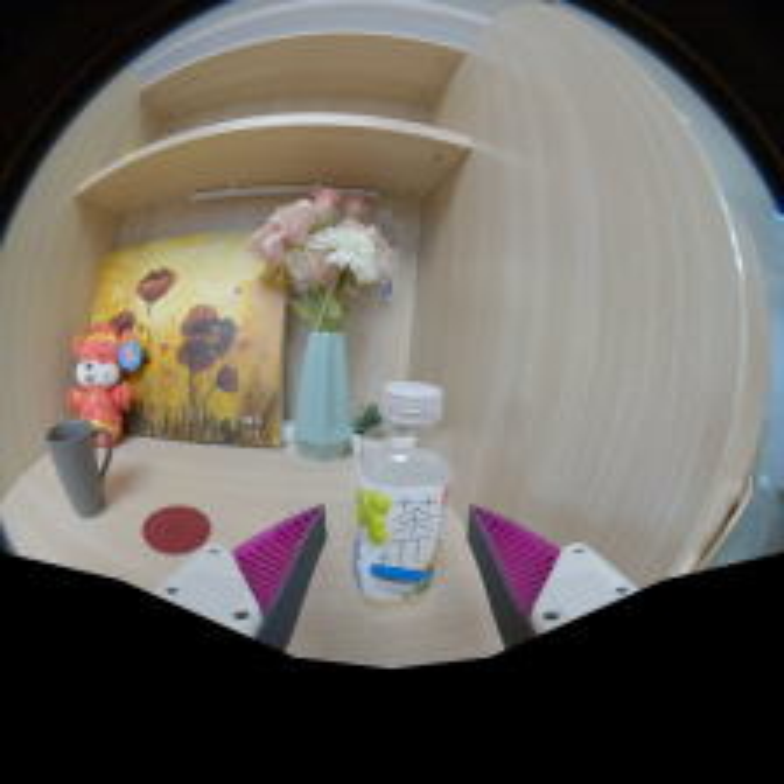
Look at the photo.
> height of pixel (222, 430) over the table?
3.2 cm
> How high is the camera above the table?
21.3 cm
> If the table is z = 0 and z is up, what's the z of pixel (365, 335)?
20.1 cm
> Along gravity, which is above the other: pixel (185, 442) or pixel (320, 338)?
pixel (320, 338)
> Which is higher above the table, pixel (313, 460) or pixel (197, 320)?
pixel (197, 320)
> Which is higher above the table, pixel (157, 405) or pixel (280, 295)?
pixel (280, 295)
